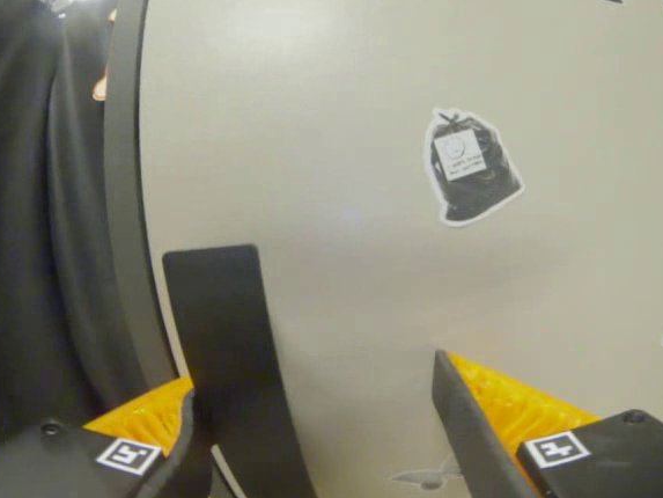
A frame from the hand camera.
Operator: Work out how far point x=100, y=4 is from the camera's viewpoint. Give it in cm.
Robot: Roughly 59.4 cm.
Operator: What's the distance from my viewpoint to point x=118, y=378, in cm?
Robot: Roughly 60.1 cm.
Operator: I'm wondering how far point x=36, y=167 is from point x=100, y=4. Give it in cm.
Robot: ~49.1 cm
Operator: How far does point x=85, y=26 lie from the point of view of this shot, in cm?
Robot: That's 59.3 cm.
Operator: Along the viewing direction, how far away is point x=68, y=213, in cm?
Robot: Approximately 56.9 cm.
